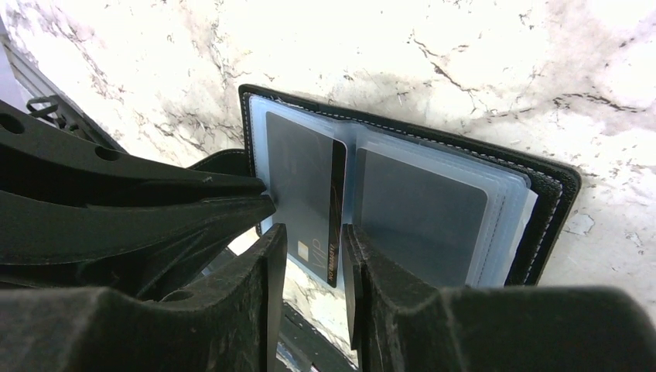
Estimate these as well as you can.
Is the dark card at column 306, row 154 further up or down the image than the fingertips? Up
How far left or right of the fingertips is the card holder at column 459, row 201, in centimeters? 5.0 cm to the right
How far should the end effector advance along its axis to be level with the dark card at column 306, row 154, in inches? About 1.2 in
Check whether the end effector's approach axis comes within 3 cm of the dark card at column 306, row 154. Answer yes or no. Yes
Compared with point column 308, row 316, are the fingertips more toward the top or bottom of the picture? Top
